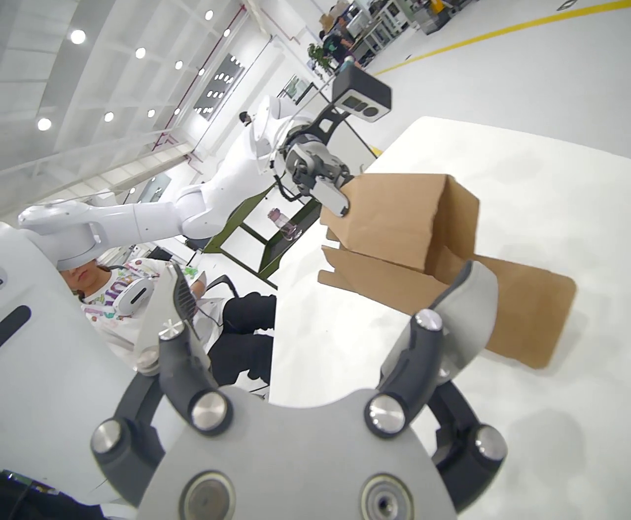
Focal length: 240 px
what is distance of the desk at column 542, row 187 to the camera 0.250 m
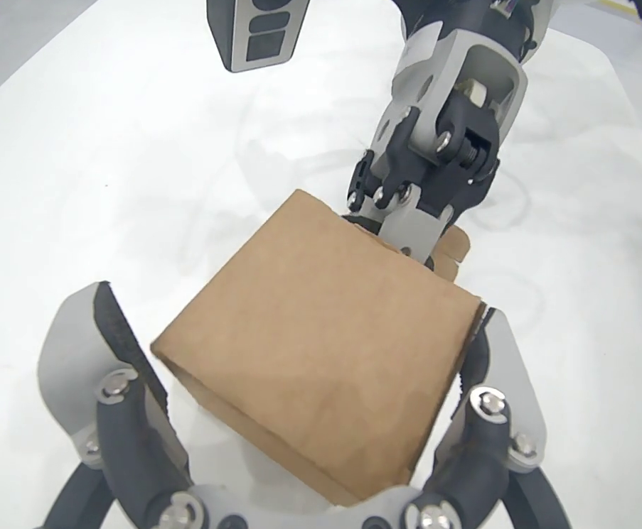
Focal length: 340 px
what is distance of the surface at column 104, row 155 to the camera 0.236 m
